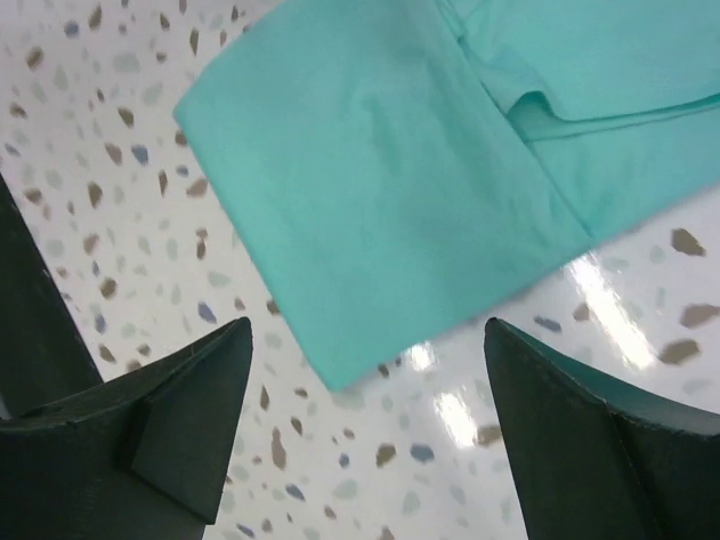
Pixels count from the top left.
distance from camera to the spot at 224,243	334 millimetres
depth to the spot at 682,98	232 millimetres
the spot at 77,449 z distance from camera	62 millimetres
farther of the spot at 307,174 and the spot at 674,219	the spot at 307,174
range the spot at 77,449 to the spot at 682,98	294 millimetres
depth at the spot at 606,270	252 millimetres
